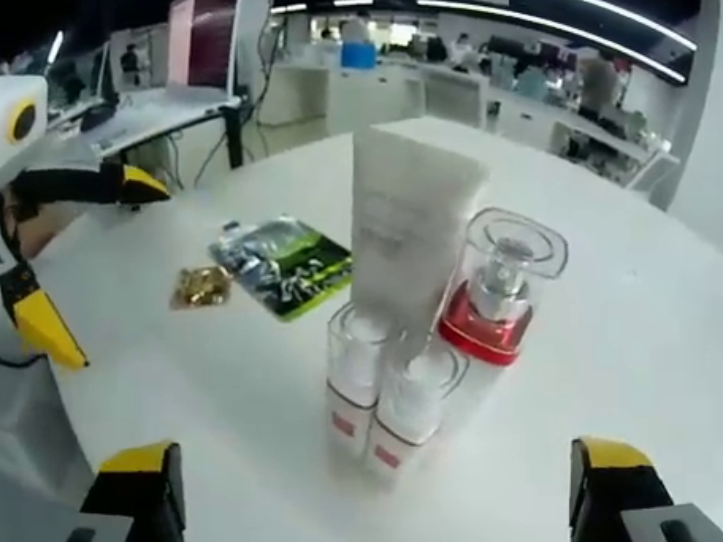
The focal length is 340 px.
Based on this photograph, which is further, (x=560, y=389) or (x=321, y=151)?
(x=321, y=151)

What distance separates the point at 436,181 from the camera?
0.387ft

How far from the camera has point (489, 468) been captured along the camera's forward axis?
19.3 centimetres

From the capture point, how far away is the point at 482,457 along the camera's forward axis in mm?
200

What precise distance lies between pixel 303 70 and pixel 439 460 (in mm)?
3671

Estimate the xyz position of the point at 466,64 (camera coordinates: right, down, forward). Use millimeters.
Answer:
(1605, -3318, 4411)

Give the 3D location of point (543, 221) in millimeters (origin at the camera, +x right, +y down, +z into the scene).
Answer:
(298, -88, 496)

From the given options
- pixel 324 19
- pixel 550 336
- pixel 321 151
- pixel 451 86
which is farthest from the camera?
pixel 324 19

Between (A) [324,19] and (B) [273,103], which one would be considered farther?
(A) [324,19]

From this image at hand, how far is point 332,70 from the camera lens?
8.334 ft

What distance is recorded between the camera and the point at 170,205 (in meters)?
0.470

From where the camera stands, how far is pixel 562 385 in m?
0.248

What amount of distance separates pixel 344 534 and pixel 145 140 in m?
0.539

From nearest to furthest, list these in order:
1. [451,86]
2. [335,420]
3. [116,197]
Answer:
[335,420]
[116,197]
[451,86]

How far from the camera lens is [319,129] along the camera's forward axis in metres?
3.287

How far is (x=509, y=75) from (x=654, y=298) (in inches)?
201.55

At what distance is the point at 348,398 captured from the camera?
14.9 centimetres

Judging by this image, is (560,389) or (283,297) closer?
(560,389)

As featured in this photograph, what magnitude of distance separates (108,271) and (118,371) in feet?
0.561

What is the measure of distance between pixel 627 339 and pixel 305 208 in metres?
0.449

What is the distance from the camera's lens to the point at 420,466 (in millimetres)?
195

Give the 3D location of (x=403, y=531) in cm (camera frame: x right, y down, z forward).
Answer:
(2.4, 15.8, 15.9)

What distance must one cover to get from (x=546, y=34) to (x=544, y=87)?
1.399m
